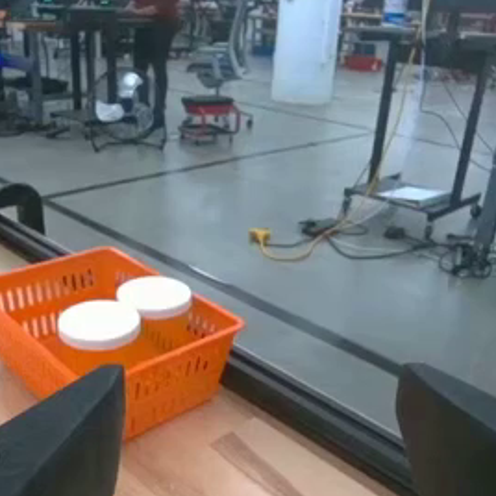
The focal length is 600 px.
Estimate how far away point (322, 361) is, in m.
1.988
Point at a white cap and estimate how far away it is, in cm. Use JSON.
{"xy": [99, 324], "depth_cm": 32.9}
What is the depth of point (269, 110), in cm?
541.1
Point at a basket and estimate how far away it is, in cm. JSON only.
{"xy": [176, 361], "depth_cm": 33.3}
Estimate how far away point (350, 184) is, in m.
3.792
